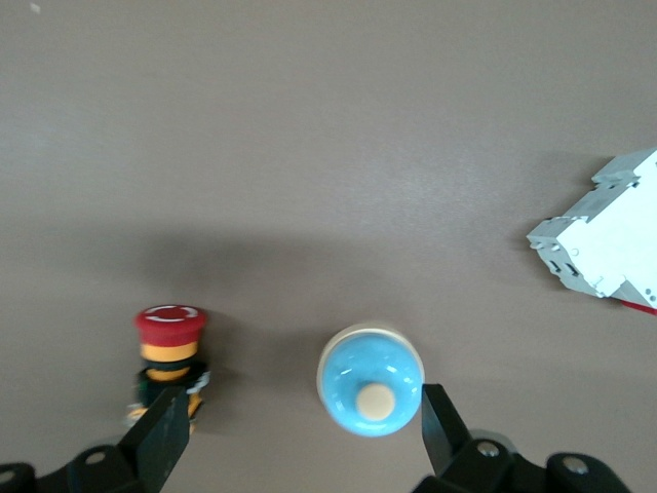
what is distance of point [427, 139] to the camera
Reply in plain English.
It's 0.238 m away.
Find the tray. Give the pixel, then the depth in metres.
I can't spot any tray.
Find a button. Give the pixel, then the depth in metres.
[168, 344], 0.220 m
